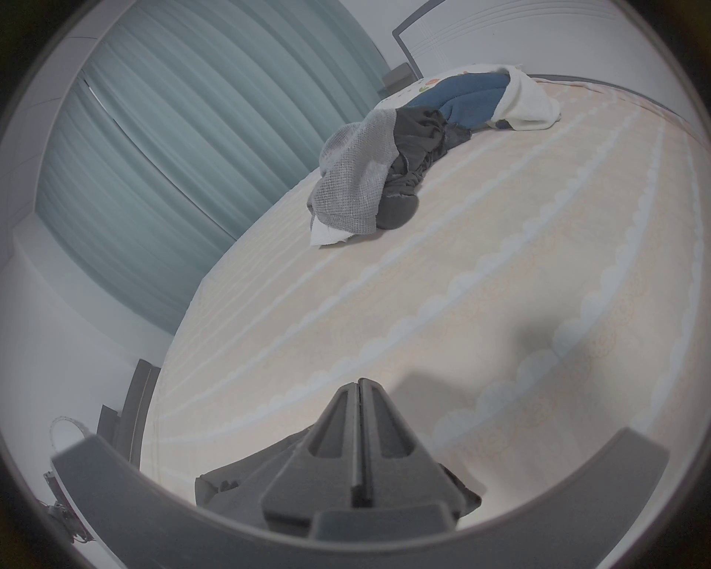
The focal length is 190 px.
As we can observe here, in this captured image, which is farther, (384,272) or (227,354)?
(227,354)

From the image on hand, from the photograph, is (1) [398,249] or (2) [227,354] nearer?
(1) [398,249]

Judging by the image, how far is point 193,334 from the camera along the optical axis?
0.518 m

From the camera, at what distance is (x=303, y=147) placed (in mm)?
1121

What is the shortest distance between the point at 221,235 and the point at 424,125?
159.8 centimetres

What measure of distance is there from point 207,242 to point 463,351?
178.5 centimetres

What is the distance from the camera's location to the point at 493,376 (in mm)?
91

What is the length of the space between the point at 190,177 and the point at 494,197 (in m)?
1.686

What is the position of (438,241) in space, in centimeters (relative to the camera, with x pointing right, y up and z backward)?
(8.0, 4.2, -17.3)

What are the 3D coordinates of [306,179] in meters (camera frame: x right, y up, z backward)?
(-0.248, 0.539, -0.889)

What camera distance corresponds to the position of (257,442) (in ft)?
0.484

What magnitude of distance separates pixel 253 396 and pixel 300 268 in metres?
0.196

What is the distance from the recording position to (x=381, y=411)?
67 millimetres

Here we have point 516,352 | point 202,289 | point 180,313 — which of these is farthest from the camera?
point 180,313

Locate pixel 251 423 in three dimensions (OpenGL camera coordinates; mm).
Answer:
(-114, -152, -167)

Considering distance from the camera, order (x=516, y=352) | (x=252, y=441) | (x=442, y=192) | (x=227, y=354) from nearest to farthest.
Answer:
(x=516, y=352) < (x=252, y=441) < (x=442, y=192) < (x=227, y=354)

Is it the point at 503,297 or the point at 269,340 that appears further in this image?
the point at 269,340

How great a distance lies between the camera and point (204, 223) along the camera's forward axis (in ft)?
3.982

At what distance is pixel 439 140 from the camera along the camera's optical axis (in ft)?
0.820

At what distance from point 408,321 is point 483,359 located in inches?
2.40

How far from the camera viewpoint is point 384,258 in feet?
0.659

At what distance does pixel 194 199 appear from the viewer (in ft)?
3.547

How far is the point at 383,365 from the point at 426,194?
0.213 m
